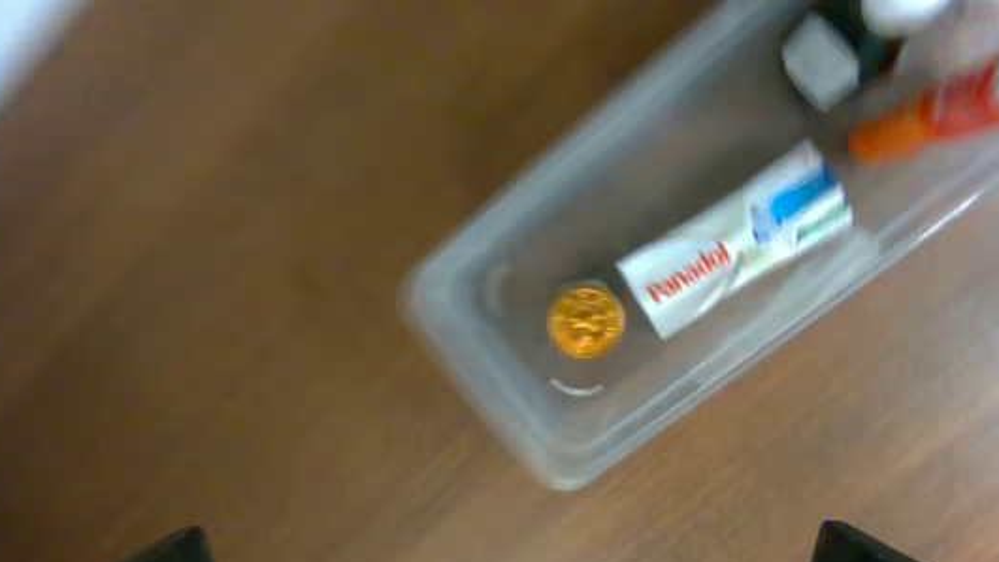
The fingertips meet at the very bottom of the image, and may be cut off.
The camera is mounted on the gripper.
Please give the three-axis offset from the jaws to the orange tube at (962, 110).
A: right 19.0 cm / up 4.7 cm / forward 20.6 cm
B: left 19.0 cm / down 4.7 cm / forward 20.6 cm
C: left 19.0 cm / up 4.7 cm / forward 20.6 cm
D: right 19.0 cm / down 4.7 cm / forward 20.6 cm
A
From the jaws, how far left or right is the bottle at (845, 46)?
A: right 16.2 cm
B: left 16.2 cm
A
What advance is still needed to bring the fingertips level with the bottle at (845, 46)?
A: 26.5 cm
B: 14.9 cm
A
